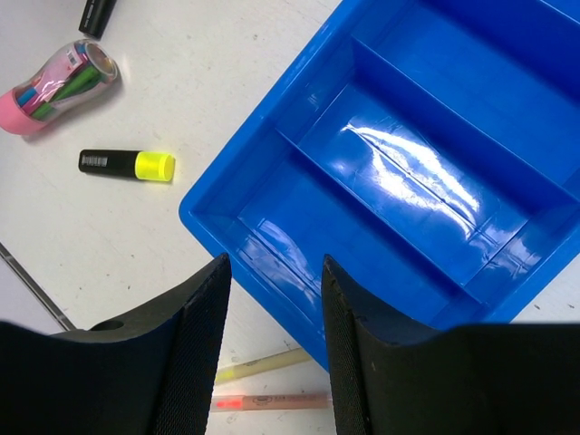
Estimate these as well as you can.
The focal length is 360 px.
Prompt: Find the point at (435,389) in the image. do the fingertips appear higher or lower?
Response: The fingertips are higher in the image.

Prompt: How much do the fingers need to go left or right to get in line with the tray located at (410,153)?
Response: 10.3 cm to the right, approximately.

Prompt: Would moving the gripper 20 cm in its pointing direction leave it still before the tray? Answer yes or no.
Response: No

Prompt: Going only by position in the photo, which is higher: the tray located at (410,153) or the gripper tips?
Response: The tray located at (410,153) is higher in the photo.

